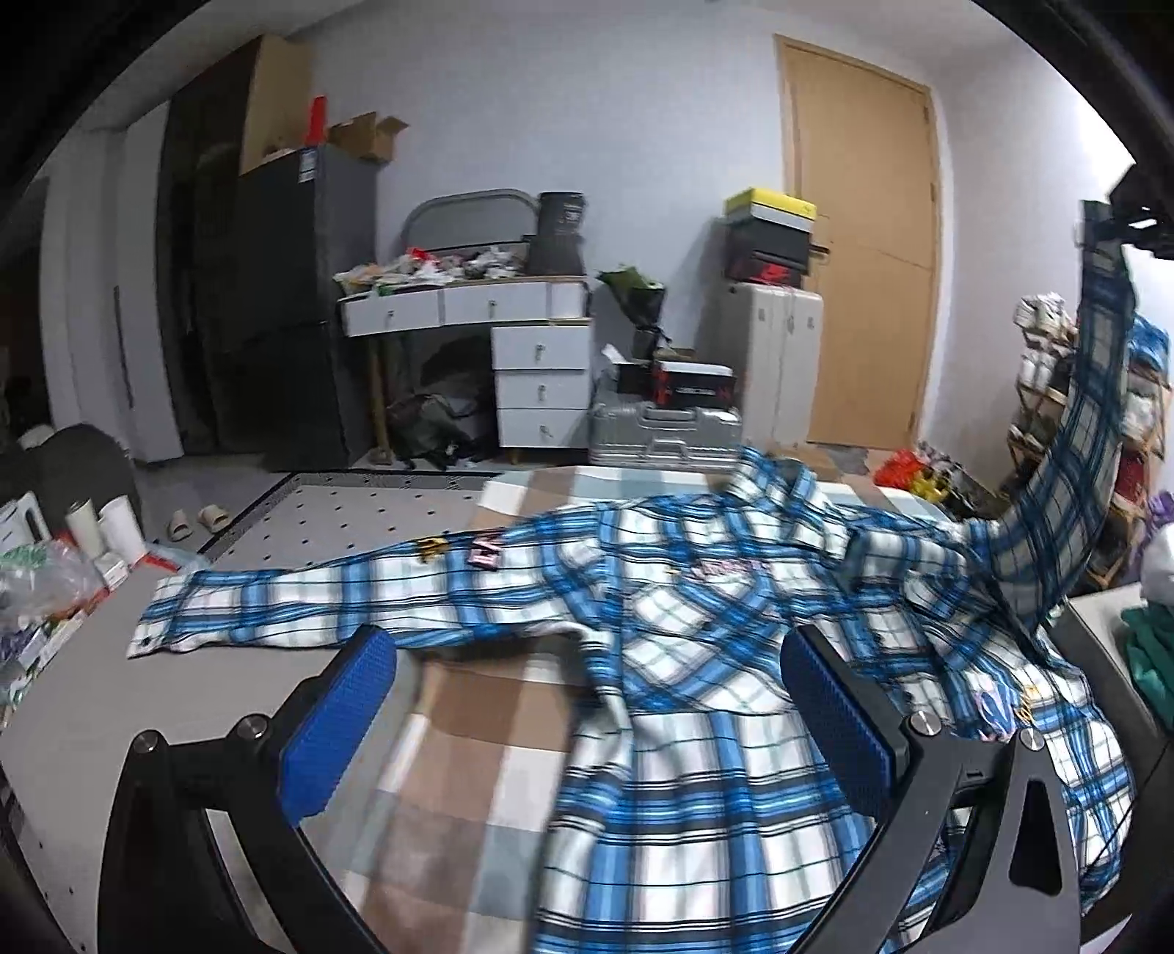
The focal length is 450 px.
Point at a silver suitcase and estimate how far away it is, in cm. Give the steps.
Pixel: (633, 432)
Opposite edges: (591, 421), (741, 434)
Span in the image = sqrt((741 - 591)**2 + (434 - 421)**2) = 151 px
Actual span ~ 44.6 cm
Depth = focal length * actual span / span in the image = 450 * 44.6 / 151 = 132.9 cm
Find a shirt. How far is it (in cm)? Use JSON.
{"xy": [703, 826], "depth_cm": 20.3}
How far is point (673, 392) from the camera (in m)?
1.256
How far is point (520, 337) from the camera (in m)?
1.417
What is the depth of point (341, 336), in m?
1.450
